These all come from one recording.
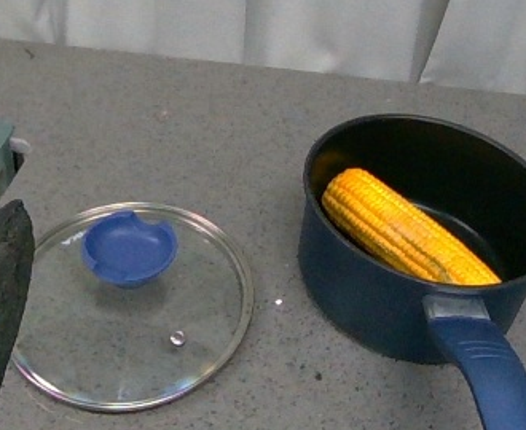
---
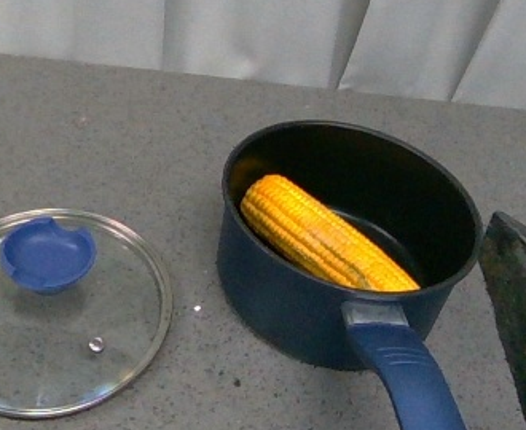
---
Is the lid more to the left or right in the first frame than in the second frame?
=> Right.
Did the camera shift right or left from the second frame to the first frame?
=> Left.
